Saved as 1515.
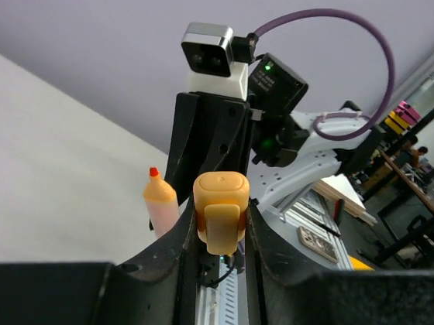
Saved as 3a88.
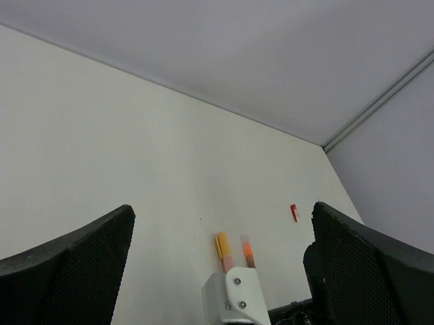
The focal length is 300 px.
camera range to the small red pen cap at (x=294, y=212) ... 0.68 metres
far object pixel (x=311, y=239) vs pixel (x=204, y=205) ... pixel (x=311, y=239)
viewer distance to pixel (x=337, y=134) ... 1.05 metres
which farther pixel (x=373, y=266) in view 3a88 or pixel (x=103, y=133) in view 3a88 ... pixel (x=103, y=133) in view 3a88
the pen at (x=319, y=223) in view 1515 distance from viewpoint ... 1.04 metres
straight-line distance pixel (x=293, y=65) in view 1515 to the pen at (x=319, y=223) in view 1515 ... 0.57 metres
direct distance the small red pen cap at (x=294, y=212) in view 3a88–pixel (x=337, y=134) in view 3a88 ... 0.49 metres
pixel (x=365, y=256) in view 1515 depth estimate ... 3.34 metres
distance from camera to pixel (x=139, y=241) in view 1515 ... 0.53 metres
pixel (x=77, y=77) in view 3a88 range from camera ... 0.58 metres
